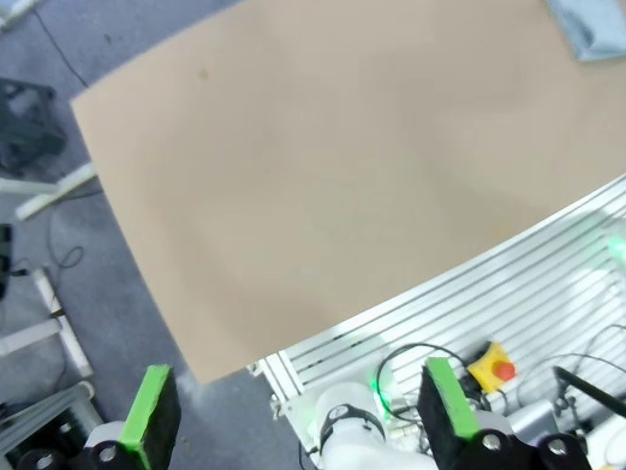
1. How far back from the lens is the spot at pixel (61, 97)? Measure in m.
1.646 m
2. Compared with the spot at pixel (477, 158), is the spot at pixel (204, 439) closer to the camera? Yes or no?
no
3. Which of the two, the spot at pixel (30, 291) or the spot at pixel (258, 58), is further from the camera?
the spot at pixel (30, 291)
4. Can you tell how far the towel near (591, 11) is from the camera? Measure in m.
0.682 m
5. Work out how far the towel near (591, 11) is from the spot at pixel (61, 97). Measure in m.
1.941 m
6. Estimate depth: the spot at pixel (178, 162). Measure in m.
0.734 m
7. Guess how far the spot at pixel (299, 291) is from the lens. Measure in m.
0.735 m
